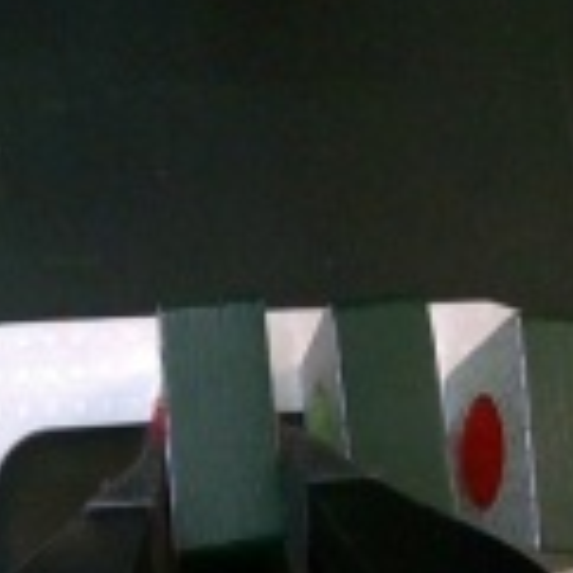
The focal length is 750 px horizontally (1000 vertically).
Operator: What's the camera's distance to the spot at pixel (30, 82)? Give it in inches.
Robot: 9.0
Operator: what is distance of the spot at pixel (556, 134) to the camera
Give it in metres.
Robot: 0.264
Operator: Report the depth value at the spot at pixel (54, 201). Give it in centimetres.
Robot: 21.9
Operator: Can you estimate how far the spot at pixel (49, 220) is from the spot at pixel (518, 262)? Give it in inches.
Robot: 5.8
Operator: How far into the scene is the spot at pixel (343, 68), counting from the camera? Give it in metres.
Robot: 0.253
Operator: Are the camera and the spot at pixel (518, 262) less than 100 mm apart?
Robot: No
